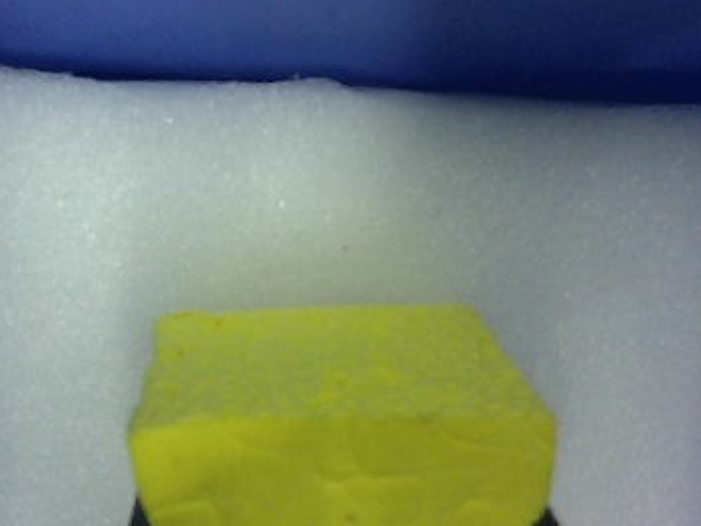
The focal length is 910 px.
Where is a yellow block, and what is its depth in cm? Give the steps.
Pixel: (343, 475)
Opposite edges: (134, 478), (552, 478)
Apparent size = 552 - 134 = 418 px
True size ~ 5.7 cm
Depth = focal length * true size / apparent size = 910 * 5.7 / 418 = 12.4 cm
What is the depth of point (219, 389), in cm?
13.4
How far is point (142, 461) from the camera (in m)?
0.125
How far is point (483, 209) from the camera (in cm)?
17.7
